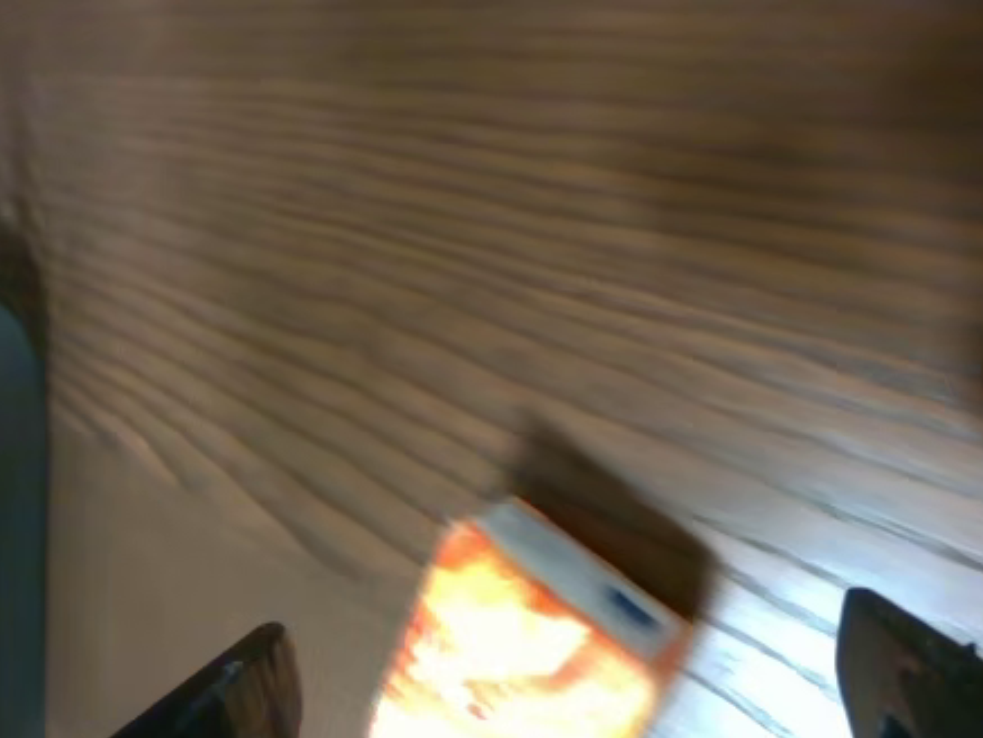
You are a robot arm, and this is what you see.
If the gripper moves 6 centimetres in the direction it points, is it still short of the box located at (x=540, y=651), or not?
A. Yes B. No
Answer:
B.
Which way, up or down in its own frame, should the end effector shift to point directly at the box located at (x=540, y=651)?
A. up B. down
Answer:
B.
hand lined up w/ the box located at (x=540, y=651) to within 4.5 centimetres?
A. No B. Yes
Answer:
B.
